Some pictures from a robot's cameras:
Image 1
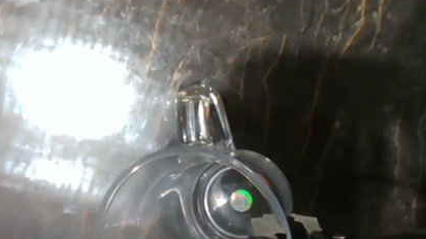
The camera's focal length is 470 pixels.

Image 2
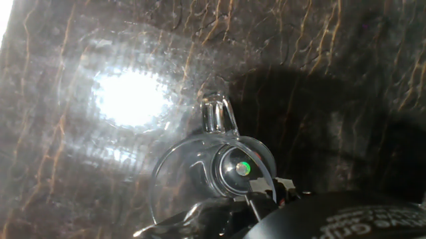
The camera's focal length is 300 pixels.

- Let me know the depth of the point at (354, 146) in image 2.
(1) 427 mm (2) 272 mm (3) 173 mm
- 1
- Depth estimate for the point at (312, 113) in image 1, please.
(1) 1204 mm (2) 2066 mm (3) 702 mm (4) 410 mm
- 4
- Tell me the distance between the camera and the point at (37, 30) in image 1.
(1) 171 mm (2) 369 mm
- 2
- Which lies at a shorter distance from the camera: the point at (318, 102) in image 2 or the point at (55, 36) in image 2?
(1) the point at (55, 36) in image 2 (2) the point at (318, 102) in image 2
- 1
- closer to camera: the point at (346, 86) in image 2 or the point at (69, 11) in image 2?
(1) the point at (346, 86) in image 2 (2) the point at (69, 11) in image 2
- 2
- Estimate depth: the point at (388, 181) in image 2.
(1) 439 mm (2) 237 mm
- 1
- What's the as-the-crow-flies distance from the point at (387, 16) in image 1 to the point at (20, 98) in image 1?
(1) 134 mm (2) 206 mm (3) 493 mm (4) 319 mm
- 4
